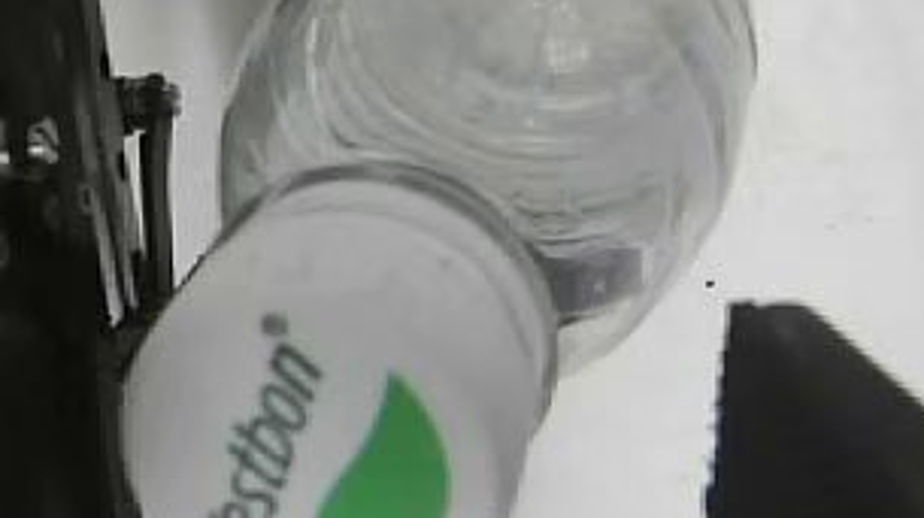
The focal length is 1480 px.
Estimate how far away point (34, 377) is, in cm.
12.0
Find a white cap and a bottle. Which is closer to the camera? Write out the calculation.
White cap: at (337, 392), depth ≈ 11.3 cm
Bottle: at (480, 140), depth ≈ 15.5 cm
Comparison: 11.3 < 15.5
Closer: white cap
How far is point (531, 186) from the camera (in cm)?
15.5
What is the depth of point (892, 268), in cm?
28.7
